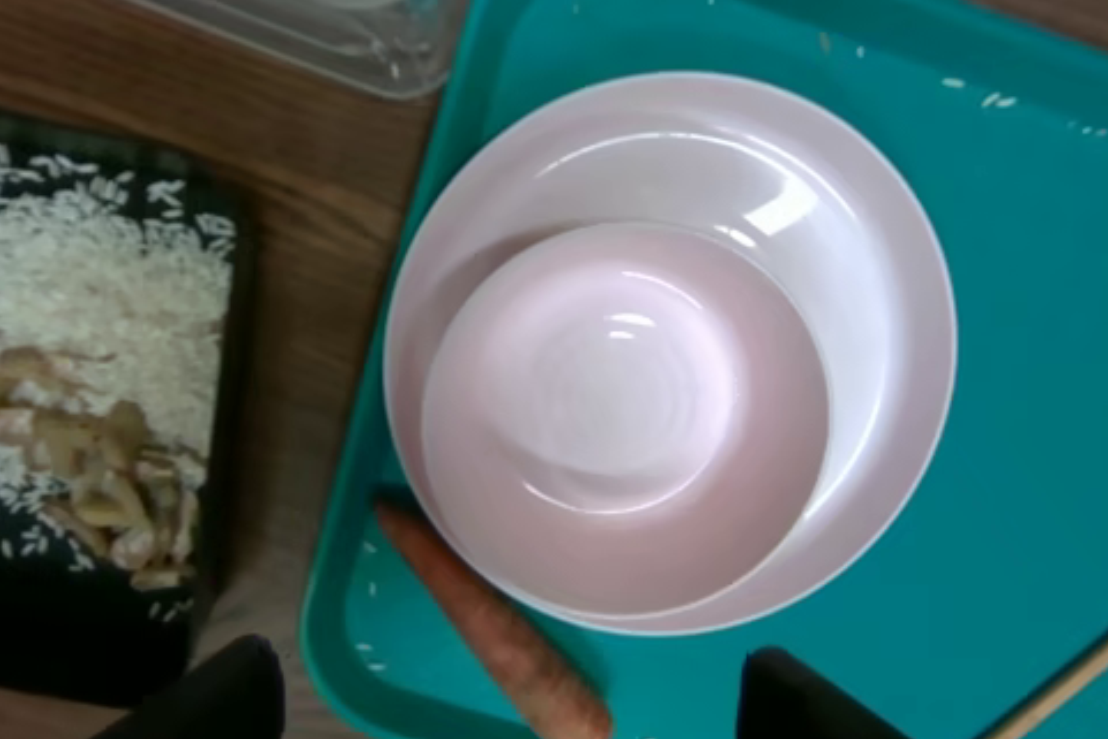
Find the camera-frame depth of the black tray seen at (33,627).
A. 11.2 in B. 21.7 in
A
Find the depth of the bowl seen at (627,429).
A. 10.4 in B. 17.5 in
A
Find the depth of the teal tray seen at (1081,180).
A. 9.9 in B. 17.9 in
A
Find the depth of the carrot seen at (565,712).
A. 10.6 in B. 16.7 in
A
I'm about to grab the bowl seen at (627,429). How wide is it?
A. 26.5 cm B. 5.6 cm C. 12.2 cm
C
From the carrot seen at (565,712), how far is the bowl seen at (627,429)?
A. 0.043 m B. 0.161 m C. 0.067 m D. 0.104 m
D
